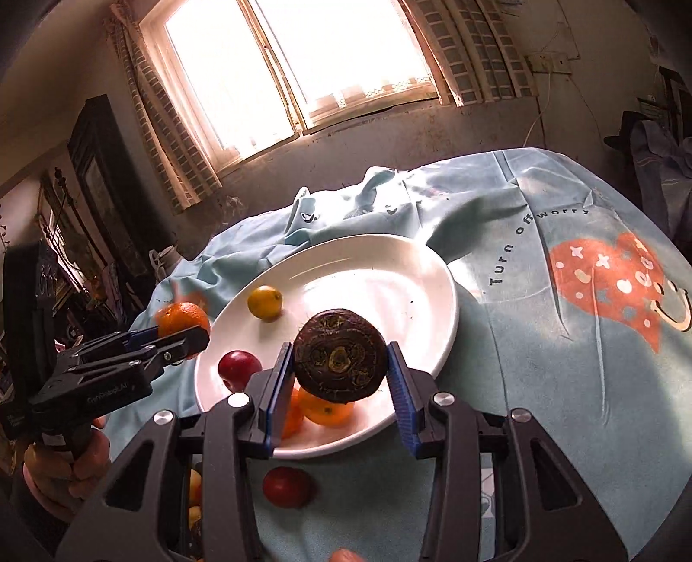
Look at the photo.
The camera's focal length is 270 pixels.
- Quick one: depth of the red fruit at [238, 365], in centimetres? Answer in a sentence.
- Seen from the camera, the red fruit at [238, 365] lies at a depth of 20.2 centimetres.
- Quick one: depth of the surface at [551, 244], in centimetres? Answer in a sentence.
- Seen from the camera, the surface at [551, 244] lies at a depth of 19.7 centimetres.
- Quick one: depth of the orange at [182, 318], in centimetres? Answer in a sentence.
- Seen from the camera, the orange at [182, 318] lies at a depth of 17.4 centimetres.
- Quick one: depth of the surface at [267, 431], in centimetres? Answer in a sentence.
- Seen from the camera, the surface at [267, 431] lies at a depth of 6.6 centimetres.
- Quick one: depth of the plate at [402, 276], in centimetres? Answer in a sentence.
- Seen from the camera, the plate at [402, 276] lies at a depth of 26.2 centimetres.
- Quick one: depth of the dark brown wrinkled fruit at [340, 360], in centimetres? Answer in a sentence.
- Seen from the camera, the dark brown wrinkled fruit at [340, 360] lies at a depth of 10.6 centimetres.
